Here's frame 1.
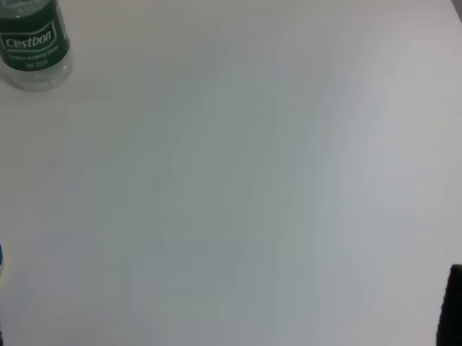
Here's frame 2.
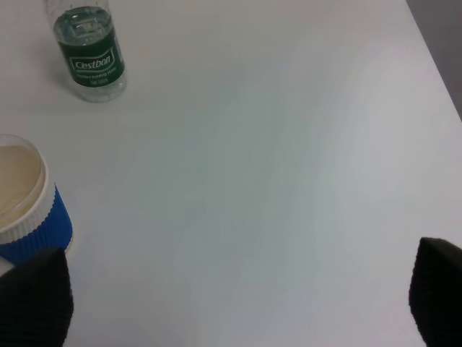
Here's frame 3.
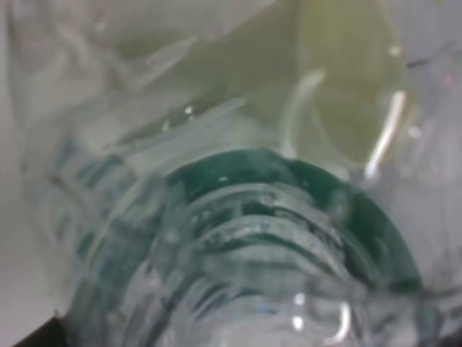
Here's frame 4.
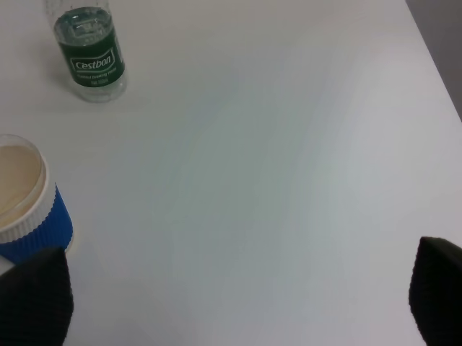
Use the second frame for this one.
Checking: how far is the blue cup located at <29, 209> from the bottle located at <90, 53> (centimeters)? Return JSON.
{"answer_cm": 18.5}

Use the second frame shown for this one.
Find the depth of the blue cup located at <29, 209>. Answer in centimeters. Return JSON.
{"answer_cm": 28.7}

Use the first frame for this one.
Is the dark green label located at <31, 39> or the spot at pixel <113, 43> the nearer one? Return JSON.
{"answer": "dark green label located at <31, 39>"}

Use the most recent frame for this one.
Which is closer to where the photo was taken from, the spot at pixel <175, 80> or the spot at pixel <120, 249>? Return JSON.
{"answer": "spot at pixel <120, 249>"}

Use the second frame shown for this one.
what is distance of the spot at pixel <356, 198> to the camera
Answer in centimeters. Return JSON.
{"answer_cm": 40.0}

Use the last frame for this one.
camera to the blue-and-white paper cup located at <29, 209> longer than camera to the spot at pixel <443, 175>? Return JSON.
{"answer": false}

